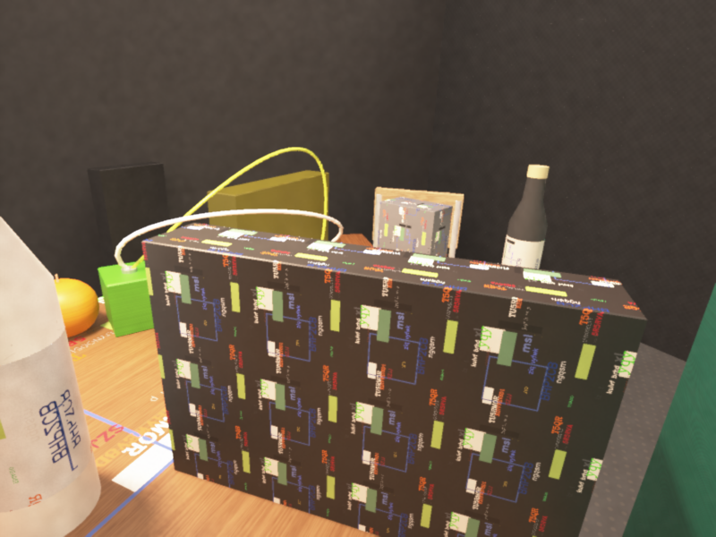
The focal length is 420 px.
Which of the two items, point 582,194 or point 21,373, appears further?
point 582,194

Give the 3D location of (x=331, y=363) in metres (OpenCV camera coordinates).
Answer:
(-0.018, 0.063, 0.281)

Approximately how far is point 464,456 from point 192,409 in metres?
0.210

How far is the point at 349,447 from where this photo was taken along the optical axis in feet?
0.986

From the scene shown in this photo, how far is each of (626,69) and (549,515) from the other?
2.734 metres

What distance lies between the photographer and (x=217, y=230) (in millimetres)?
328

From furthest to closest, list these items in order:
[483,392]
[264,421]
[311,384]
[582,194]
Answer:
[582,194] > [264,421] > [311,384] > [483,392]

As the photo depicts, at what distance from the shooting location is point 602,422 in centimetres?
23.8

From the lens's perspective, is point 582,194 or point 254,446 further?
point 582,194

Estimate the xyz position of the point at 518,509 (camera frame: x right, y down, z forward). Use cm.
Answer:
(10.4, 15.7, 27.4)

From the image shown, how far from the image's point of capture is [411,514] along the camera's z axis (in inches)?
11.95

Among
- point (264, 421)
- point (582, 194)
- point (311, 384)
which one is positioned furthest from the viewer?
point (582, 194)

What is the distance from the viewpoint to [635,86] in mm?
2278

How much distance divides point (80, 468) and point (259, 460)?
5.14 inches

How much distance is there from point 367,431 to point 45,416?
0.215 metres

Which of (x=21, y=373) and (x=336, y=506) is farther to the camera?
(x=336, y=506)

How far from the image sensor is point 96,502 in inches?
13.24

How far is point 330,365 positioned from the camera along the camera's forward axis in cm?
28.2

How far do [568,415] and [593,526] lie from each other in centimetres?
145.7

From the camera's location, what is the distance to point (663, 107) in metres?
2.188

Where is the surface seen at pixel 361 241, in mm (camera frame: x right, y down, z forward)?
(6, -52, 809)

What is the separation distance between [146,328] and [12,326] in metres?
0.352

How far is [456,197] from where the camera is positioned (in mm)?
1986
